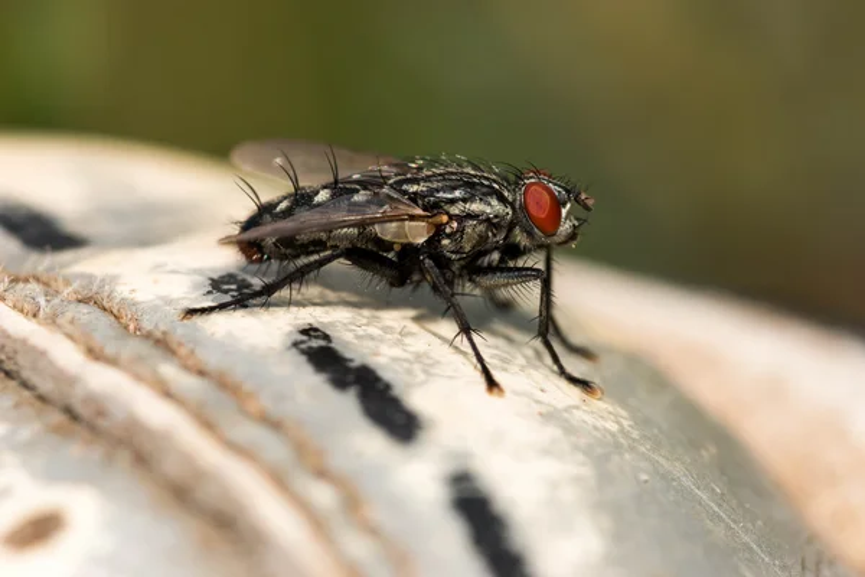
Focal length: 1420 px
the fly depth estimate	42mm.
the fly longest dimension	10mm.
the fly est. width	4mm.
